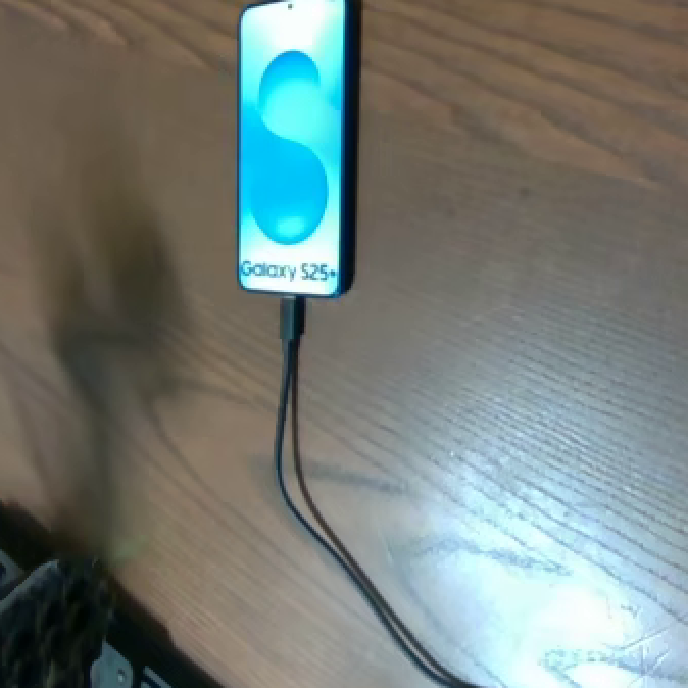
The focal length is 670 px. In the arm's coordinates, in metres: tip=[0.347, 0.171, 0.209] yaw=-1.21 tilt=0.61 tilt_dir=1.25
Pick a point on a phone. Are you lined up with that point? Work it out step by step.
Phone: at (299, 31)
Spot straight below the gripper: (648, 398)
Gap right in the picture ≈ -0.175 m
Gap up in the picture ≈ 0.182 m
Picture right, in the arm's axes = (cos(yaw), sin(yaw)) = (cos(-1.21), sin(-1.21)) = (0.353, -0.936)
Picture up, in the arm's axes = (-sin(yaw), cos(yaw)) = (0.936, 0.353)
Move = gap right × picture right + gap up × picture up = -0.175 × (0.353, -0.936) + 0.182 × (0.936, 0.353) = (0.109, 0.228) m
Goal = tip + move = (0.347, 0.171) + (0.109, 0.228) = (0.456, 0.399) m
Distance to move = √(0.109² + 0.228²) = 0.253 m
Lined up (within 0.02 m)? 0.253 ≥ 0.02, so no
